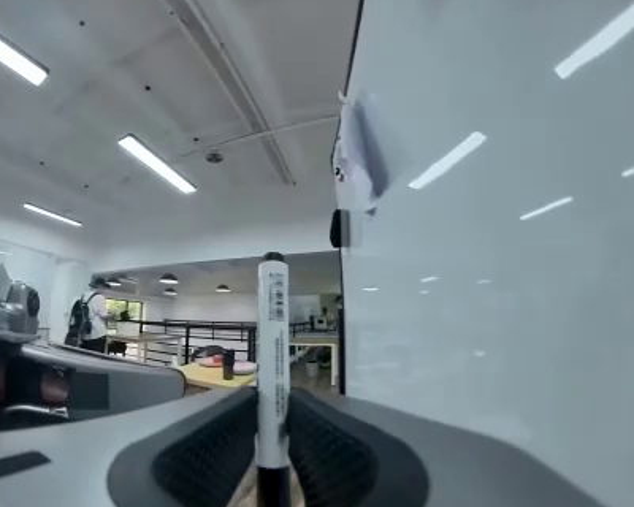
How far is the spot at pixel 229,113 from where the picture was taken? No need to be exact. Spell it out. Two hundred sixty-two centimetres.
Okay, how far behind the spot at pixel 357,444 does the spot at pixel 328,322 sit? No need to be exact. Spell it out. Four hundred eighty-five centimetres.
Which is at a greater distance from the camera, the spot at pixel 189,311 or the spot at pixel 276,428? The spot at pixel 189,311.
